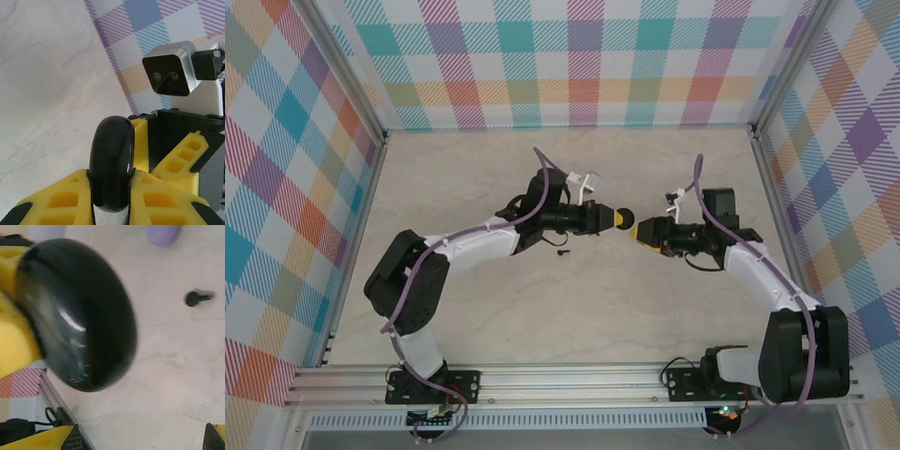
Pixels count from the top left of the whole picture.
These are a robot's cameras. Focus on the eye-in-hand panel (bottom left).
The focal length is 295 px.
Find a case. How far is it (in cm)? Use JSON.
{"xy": [77, 314], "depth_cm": 7.4}
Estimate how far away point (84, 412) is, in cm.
54.0
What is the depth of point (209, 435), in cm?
8.5
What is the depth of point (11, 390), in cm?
81.1
